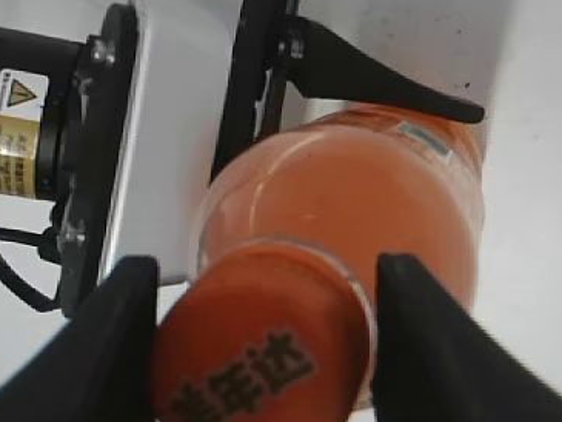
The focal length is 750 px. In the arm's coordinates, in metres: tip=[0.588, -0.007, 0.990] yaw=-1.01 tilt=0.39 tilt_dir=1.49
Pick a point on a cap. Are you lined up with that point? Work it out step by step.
Cap: pixel (259, 382)
Going straight down, the gripper lands at: (270, 312)
Gap right in the image ≈ 0.004 m
Gap up in the image ≈ 0.000 m
Image right, in the arm's axes = (cos(yaw), sin(yaw)) = (cos(-1.01), sin(-1.01)) = (0.532, -0.847)
Image up, in the arm's axes = (-sin(yaw), cos(yaw)) = (0.847, 0.532)
Move = gap right × image right + gap up × image up = 0.004 × (0.532, -0.847) + 0.000 × (0.847, 0.532) = (0.002, -0.003) m
Target = tip + move = (0.588, -0.007) + (0.002, -0.003) = (0.590, -0.010) m
Distance to move = √(0.002² + (-0.003)²) = 0.004 m
Lined up (within 0.02 m)? 0.004 < 0.02, so yes
